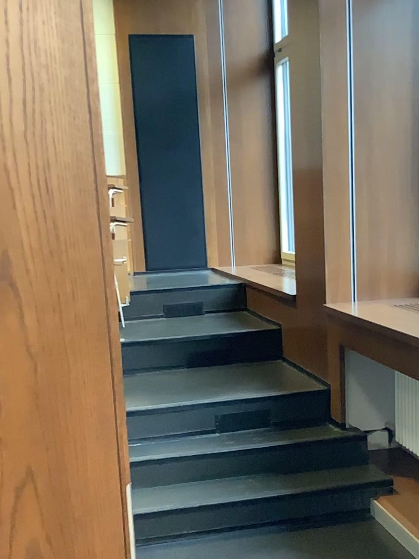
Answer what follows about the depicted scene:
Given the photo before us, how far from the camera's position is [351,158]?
4424 mm

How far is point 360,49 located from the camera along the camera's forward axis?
4405 mm

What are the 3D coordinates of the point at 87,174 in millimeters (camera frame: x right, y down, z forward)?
(-170, -146, 1194)

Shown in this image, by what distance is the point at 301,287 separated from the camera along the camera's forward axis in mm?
4601

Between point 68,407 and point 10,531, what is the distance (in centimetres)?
21

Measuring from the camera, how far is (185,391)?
190 inches

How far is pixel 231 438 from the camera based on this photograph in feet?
14.1

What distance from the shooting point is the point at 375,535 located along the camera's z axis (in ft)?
12.0

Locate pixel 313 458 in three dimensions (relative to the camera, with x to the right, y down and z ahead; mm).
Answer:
(525, 904, 4110)

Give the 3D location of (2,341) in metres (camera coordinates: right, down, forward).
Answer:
(-0.30, 0.09, 1.21)

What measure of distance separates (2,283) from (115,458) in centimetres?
32

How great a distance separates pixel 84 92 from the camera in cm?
118

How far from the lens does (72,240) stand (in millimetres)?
1204

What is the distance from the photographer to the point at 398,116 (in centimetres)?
444
